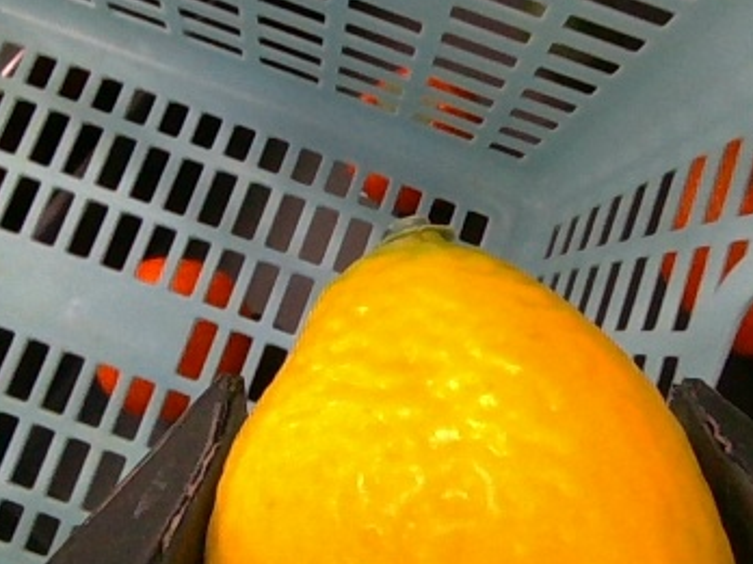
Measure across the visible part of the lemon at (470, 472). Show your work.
Real size ~ 4.4 cm
Endpoints: (223, 472), (699, 472)
Size in the image = 699 - 223 = 476 px
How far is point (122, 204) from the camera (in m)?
0.321
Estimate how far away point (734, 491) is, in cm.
7.9
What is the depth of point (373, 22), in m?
0.265
